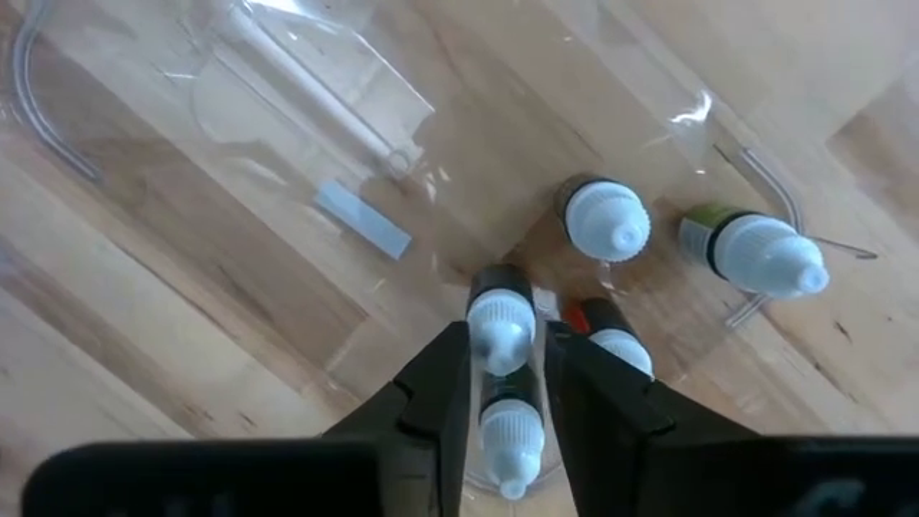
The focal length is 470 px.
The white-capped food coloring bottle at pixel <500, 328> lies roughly 0.9 cm from the fingertips.
